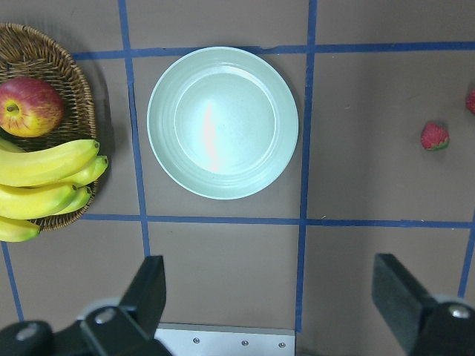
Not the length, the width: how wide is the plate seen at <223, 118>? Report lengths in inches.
Approximately 8 inches
